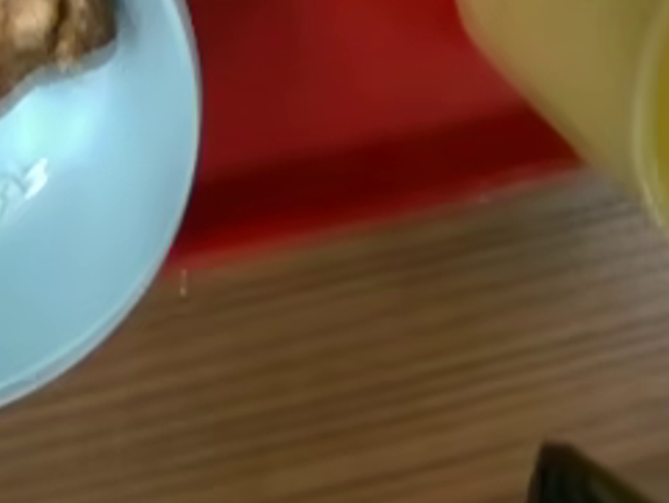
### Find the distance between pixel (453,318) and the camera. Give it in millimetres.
257 mm

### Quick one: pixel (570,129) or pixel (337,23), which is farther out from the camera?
Pixel (337,23)

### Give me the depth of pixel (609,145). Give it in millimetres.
147 mm

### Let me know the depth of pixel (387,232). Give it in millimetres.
236 mm

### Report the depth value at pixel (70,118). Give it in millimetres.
182 mm

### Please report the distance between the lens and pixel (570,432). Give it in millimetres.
292 mm

